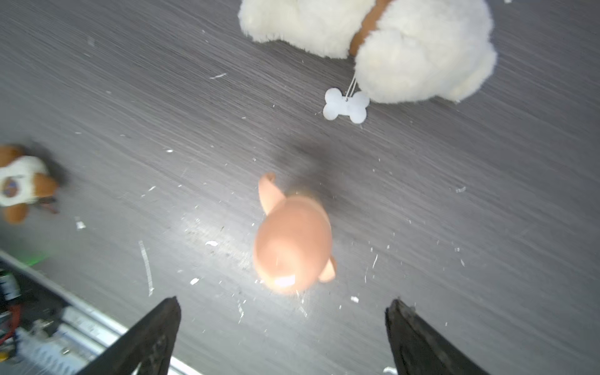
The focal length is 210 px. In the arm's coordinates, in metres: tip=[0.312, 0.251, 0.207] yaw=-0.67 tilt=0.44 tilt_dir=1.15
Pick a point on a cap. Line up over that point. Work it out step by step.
Cap: at (292, 247)
Going straight down, the gripper lands at: (298, 268)
Gap right in the image ~ -0.004 m
Gap up in the image ~ 0.013 m
Image right, in the arm's axes = (cos(yaw), sin(yaw)) = (cos(-0.67), sin(-0.67)) = (0.784, -0.621)
Image up, in the arm's axes = (-sin(yaw), cos(yaw)) = (0.621, 0.784)
Move = gap right * image right + gap up * image up = -0.004 * (0.784, -0.621) + 0.013 * (0.621, 0.784) = (0.005, 0.013) m
New position = tip + move = (0.312, 0.251) + (0.005, 0.013) = (0.317, 0.264) m
Distance to move = sqrt(0.005**2 + 0.013**2) = 0.014 m
Lined up to begin with (within 0.02 m)? 0.014 < 0.02, so yes
